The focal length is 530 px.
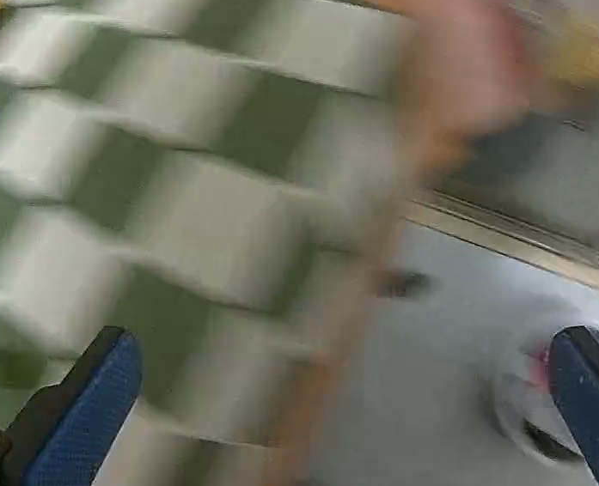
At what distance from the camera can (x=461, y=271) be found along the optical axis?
108.4 centimetres

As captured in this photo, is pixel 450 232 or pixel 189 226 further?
pixel 450 232

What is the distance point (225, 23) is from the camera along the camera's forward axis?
1.269ft

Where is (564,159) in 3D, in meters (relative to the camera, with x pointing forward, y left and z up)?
(0.796, -0.443, 0.133)

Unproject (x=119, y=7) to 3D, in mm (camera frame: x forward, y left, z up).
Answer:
(415, 164, 204)

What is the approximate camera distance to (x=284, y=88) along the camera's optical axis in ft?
1.168

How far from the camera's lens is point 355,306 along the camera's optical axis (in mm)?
475

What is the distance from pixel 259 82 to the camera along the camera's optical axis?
36.1 centimetres

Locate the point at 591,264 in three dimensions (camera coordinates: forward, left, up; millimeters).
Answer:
(1030, -636, -63)

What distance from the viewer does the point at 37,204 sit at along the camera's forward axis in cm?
35.2

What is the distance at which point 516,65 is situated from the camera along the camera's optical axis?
0.661 meters

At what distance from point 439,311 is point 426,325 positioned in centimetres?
4.0

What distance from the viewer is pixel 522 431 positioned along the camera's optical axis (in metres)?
0.723

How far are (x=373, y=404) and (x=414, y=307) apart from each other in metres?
0.218

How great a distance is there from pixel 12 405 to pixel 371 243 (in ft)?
1.041

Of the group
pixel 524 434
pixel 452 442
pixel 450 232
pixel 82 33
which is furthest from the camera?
pixel 450 232

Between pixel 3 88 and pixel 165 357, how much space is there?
0.292 m

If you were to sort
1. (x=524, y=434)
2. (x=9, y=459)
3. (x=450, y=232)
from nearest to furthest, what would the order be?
(x=9, y=459) → (x=524, y=434) → (x=450, y=232)

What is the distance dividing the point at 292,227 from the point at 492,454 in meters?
0.845

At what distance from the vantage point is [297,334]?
0.377m

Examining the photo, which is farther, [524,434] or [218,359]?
[524,434]

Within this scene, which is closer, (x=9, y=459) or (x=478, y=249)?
(x=9, y=459)

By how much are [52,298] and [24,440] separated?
271 millimetres
